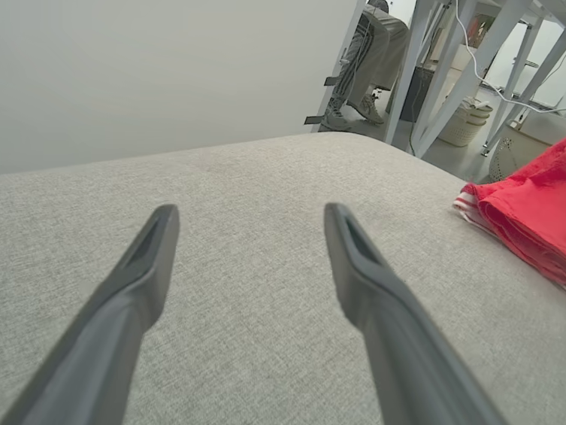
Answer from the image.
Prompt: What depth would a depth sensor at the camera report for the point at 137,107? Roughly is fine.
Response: Approximately 53 centimeters.

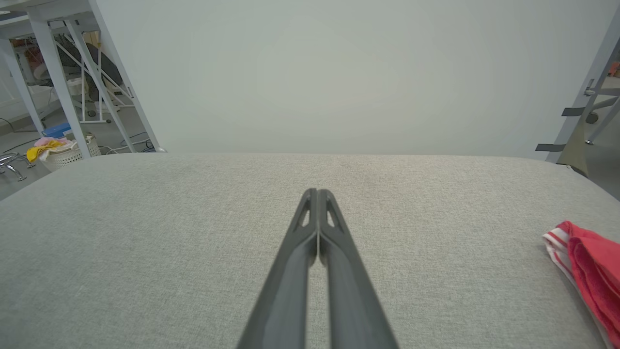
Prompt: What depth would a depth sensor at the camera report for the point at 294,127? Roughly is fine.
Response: Approximately 69 centimeters.

